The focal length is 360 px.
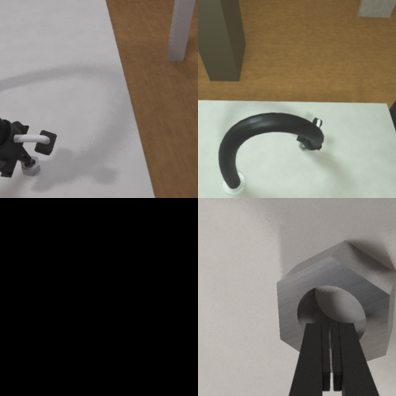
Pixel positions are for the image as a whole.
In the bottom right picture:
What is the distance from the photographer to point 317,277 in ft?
0.384

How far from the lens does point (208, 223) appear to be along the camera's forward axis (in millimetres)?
148

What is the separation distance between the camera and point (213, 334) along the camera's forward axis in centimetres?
17.1

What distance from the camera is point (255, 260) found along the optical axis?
0.147 m

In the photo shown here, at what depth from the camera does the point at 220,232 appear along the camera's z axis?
148mm

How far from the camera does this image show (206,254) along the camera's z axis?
0.506 feet

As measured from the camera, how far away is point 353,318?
142mm

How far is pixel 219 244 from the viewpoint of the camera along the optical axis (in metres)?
0.150

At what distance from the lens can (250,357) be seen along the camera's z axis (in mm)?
169
